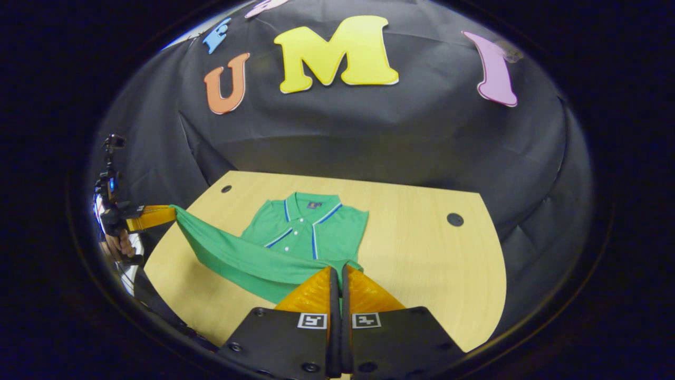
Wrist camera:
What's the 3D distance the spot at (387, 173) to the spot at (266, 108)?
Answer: That's roughly 48.6 cm.
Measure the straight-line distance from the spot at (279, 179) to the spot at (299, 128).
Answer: Close to 25.0 cm.
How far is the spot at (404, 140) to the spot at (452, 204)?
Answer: They're about 27.3 cm apart.
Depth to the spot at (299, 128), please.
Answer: Estimated at 49.5 cm.
